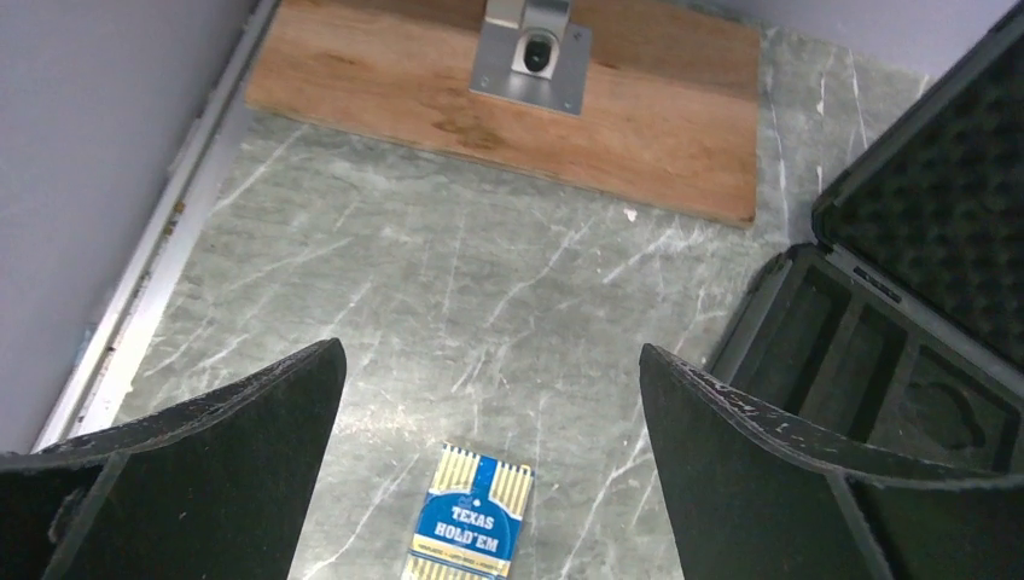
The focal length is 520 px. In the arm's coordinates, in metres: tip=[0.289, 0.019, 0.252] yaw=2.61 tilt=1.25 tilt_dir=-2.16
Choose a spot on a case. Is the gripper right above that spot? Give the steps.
Case: pixel (872, 341)
Spot straight below the gripper: (441, 432)
Error right in the picture ≈ 0.336 m
Error up in the picture ≈ 0.075 m
Picture right, in the arm's axes = (cos(yaw), sin(yaw)) = (cos(2.61), sin(2.61)) = (-0.862, 0.507)
Picture up, in the arm's axes = (-sin(yaw), cos(yaw)) = (-0.507, -0.862)
Move = error right × picture right + error up × picture up = 0.336 × (-0.862, 0.507) + 0.075 × (-0.507, -0.862) = (-0.328, 0.106) m
Goal = tip + move = (0.289, 0.019) + (-0.328, 0.106) = (-0.039, 0.125) m
Distance to move = √((-0.328)² + 0.106²) = 0.345 m
Lined up (within 0.02 m)? 0.345 ≥ 0.02, so no
